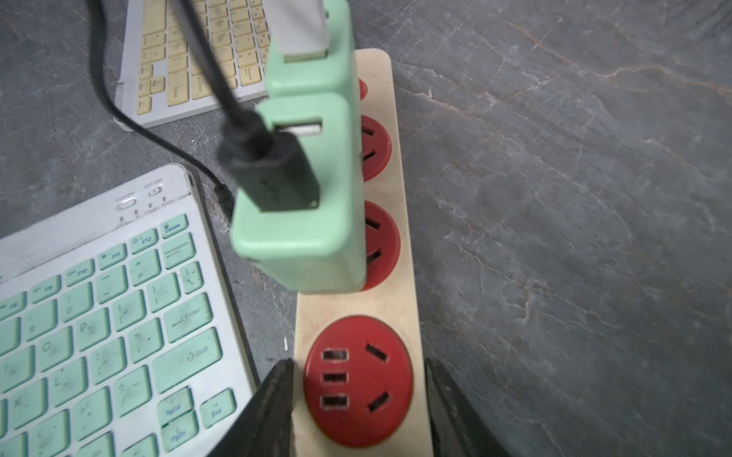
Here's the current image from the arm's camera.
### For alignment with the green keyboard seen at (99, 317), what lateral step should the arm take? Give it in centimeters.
12.6 cm to the left

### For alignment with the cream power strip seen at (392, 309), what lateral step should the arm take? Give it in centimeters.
1.2 cm to the right

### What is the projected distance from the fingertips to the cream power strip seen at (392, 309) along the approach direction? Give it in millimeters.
10 mm

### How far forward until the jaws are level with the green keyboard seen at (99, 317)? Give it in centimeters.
2.9 cm

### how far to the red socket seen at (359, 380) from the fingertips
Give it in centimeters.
1.1 cm

